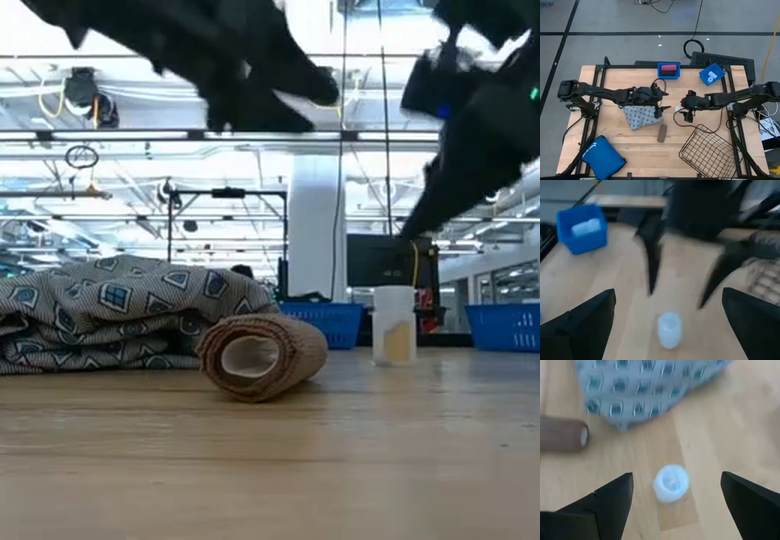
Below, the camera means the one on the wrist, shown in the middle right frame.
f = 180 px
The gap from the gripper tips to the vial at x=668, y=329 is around 144 mm.
